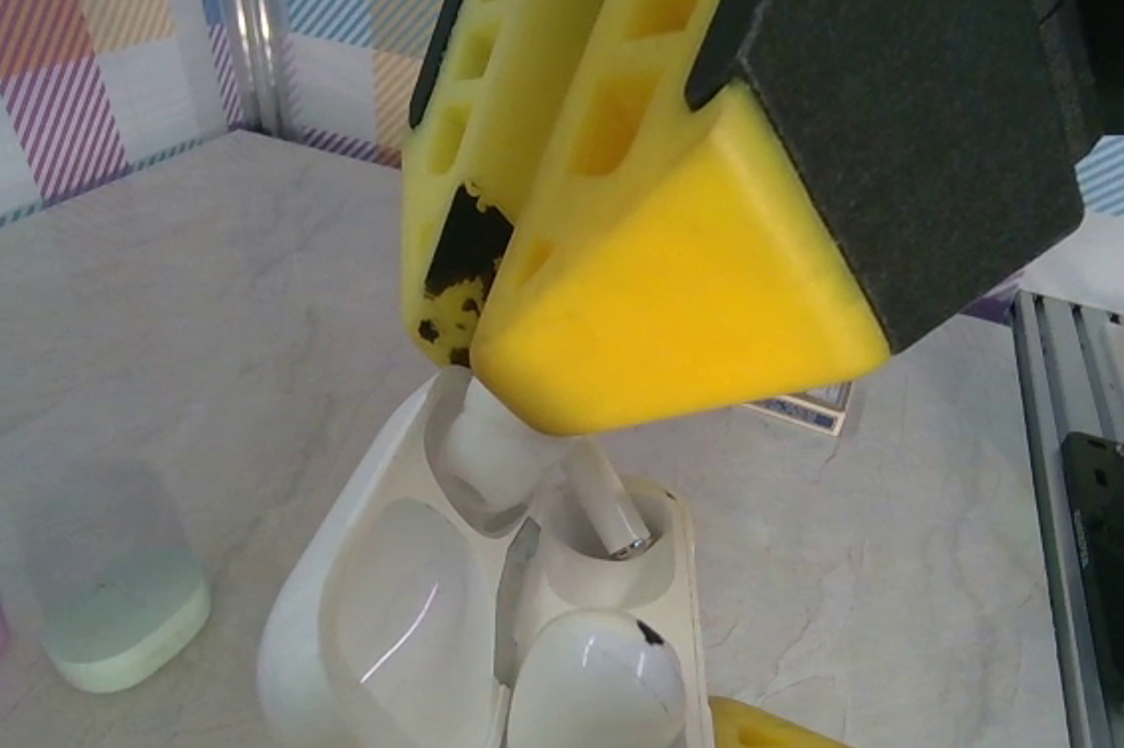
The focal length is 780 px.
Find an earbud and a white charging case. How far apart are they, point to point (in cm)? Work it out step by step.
Earbud: at (599, 701), depth ~ 7.1 cm
White charging case: at (410, 609), depth ~ 6.9 cm
Difference in the image plane ~ 1.9 cm
Depth difference = 7.1 - 6.9 = 0.2 cm
Distance = sqrt(difference in the image plane**2 + depth difference**2) = sqrt(1.9**2 + 0.2**2) = 1.9 cm
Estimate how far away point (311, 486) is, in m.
0.387
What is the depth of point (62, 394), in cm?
41.8
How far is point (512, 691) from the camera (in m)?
0.073
